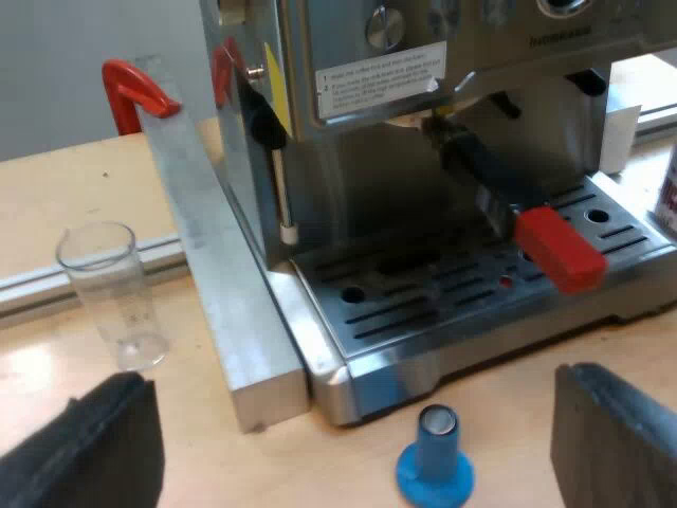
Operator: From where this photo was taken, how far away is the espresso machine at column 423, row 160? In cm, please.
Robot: approximately 49.9 cm
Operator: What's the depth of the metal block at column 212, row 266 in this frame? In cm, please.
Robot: approximately 52.0 cm
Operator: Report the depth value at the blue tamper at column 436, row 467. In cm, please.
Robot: approximately 39.5 cm
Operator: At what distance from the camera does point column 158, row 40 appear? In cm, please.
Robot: approximately 88.3 cm
